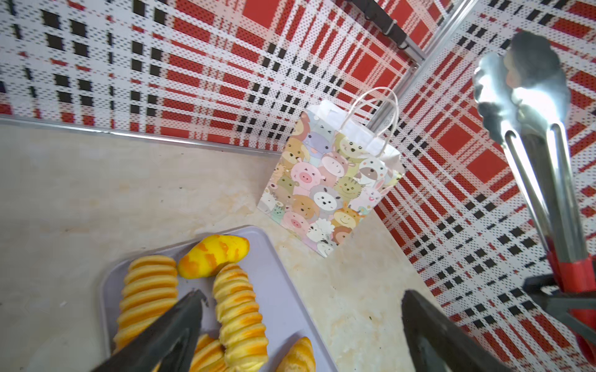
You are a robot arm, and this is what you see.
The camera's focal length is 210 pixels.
How far away from the viewer does the paper bag seen at 325,180 sit?
[A] 215 mm [B] 409 mm [C] 778 mm
B
How far is pixel 356,202 located from pixel 191,228?
[A] 208 mm [B] 325 mm
B
So which is further, pixel 530,257 or pixel 199,15?
[A] pixel 530,257 [B] pixel 199,15
A
How far off is pixel 377,226 from whoever took this picture?
[A] 732 mm [B] 3346 mm [C] 1215 mm [D] 2016 mm
A
